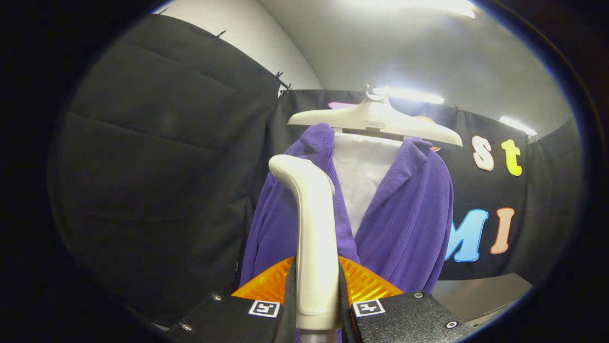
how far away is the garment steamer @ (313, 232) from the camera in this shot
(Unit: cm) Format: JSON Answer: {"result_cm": 12}
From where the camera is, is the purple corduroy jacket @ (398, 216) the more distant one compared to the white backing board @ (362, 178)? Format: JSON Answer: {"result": false}
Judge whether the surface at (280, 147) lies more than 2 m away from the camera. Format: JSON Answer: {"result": false}
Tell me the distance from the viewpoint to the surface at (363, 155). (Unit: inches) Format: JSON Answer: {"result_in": 12}
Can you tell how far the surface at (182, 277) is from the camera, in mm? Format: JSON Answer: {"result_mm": 559}
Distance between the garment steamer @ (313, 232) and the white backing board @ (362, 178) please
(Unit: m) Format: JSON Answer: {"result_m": 0.21}
